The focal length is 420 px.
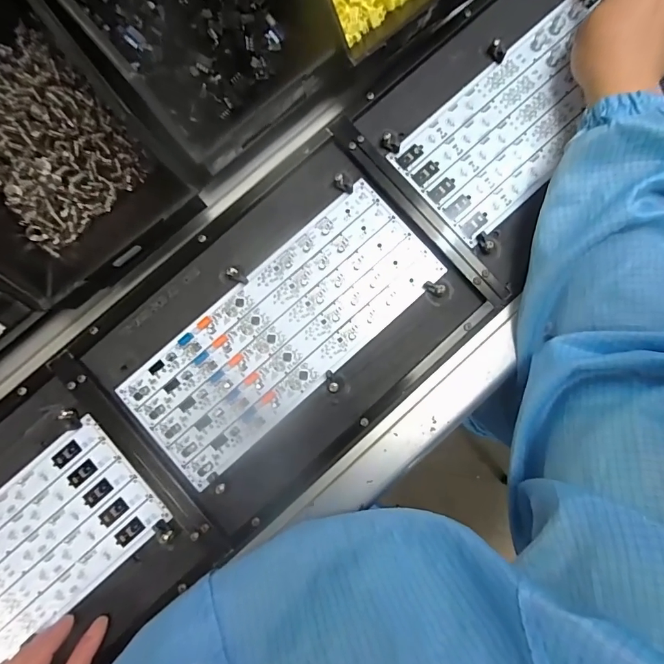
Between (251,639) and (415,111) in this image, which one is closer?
(251,639)

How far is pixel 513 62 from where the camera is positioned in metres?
0.386

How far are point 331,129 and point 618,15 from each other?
248mm

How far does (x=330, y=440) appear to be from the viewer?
37.4cm

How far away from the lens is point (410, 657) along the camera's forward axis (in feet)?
0.749

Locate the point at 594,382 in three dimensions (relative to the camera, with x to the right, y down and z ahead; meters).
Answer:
(0.191, 0.037, 0.295)

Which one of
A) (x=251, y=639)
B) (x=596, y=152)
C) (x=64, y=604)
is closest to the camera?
(x=251, y=639)

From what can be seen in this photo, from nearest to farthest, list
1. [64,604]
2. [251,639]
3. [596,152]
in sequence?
[251,639] < [596,152] < [64,604]

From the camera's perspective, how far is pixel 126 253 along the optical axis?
0.338 m

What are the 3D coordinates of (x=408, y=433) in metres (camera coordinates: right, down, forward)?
(0.068, 0.088, 0.366)

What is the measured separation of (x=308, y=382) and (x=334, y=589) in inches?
6.36

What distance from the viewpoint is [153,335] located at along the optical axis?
0.390m

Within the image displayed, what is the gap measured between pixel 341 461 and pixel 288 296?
15.6 centimetres

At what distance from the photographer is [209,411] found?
0.386 m

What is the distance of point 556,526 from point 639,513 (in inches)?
1.82

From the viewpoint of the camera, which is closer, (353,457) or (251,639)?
(251,639)

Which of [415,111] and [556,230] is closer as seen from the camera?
[556,230]

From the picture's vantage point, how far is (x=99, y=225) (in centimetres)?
37.7

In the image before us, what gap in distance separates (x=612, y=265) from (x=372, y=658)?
12.00 inches

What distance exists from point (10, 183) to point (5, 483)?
0.262 metres

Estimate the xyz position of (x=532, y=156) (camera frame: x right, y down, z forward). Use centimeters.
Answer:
(19.0, -16.6, 38.1)

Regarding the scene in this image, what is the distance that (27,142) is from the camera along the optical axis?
366mm

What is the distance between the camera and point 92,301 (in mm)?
385
